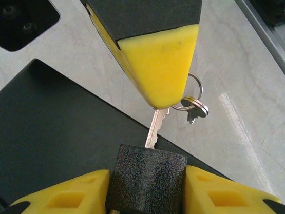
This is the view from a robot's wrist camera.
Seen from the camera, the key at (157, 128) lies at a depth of 99mm.
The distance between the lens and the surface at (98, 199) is 72mm.
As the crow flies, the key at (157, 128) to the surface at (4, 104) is 95mm.
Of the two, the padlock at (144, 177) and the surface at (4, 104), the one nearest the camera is the padlock at (144, 177).
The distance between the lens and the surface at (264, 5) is 340mm.
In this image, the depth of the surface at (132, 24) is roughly 81mm.
